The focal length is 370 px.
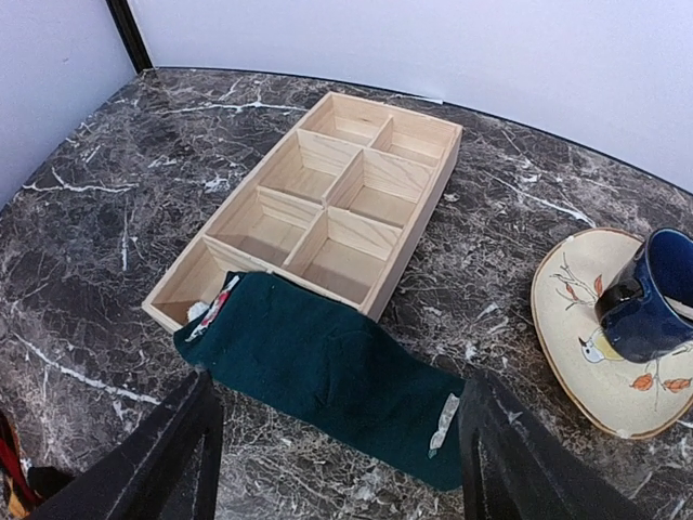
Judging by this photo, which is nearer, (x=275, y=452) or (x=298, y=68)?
(x=275, y=452)

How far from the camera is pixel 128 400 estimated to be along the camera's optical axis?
0.276m

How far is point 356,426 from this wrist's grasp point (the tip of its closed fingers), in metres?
0.168

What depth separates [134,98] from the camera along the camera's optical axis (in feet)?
1.860

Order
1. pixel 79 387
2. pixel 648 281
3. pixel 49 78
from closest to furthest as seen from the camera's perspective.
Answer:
pixel 648 281, pixel 79 387, pixel 49 78

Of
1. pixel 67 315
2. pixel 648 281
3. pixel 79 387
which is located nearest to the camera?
pixel 648 281

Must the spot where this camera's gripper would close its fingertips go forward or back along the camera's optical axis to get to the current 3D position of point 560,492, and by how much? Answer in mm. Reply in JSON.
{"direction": "back", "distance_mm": 34}

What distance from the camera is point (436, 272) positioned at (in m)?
0.323

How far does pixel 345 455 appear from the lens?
24.6 cm

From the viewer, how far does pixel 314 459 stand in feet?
0.804

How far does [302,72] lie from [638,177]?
527 millimetres

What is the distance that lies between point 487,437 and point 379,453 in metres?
0.186

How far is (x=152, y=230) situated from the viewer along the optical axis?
1.248ft

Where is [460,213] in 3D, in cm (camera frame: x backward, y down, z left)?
(-35.6, -4.7, -12.5)

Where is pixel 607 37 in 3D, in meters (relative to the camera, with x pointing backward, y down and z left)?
(-0.299, -0.262, -0.319)

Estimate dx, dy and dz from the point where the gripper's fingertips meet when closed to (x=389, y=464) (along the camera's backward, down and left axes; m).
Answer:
(-0.156, 0.115, -0.037)

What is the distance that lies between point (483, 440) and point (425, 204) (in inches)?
9.53

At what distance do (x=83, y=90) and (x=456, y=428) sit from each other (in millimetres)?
809

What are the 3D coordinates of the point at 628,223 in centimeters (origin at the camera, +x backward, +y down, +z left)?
(-33.4, -4.3, -33.6)

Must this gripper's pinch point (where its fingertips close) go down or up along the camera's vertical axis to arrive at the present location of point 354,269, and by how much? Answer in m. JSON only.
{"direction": "up", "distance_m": 0.023}

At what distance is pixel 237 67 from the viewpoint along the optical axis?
1.958 ft

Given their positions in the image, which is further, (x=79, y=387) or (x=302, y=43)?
(x=302, y=43)

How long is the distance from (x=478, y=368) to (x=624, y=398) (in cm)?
13.6

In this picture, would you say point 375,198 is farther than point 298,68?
No

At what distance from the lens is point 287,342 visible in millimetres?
241

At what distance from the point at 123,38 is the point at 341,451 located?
827 millimetres

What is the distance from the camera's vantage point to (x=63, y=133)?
0.555 meters
